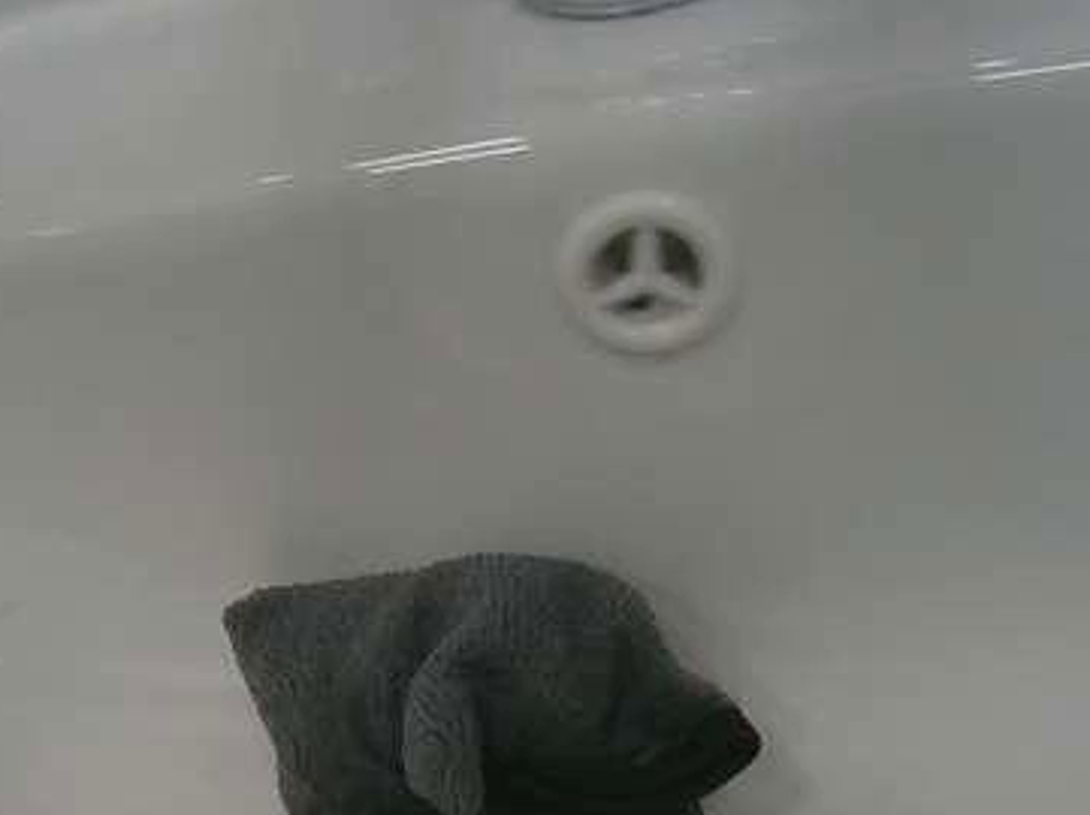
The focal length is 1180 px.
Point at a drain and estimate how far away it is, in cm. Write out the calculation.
Pixel: (644, 264)
Edge pixels: (560, 274), (732, 274)
Size in the image = 732 − 560 = 172 px
True size ≈ 2.7 cm
Distance from the camera = focal length × true size / size in the image = 1180 × 2.7 / 172 = 18.5 cm
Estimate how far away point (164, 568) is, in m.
0.245
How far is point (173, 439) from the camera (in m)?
0.231
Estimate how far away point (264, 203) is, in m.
0.204
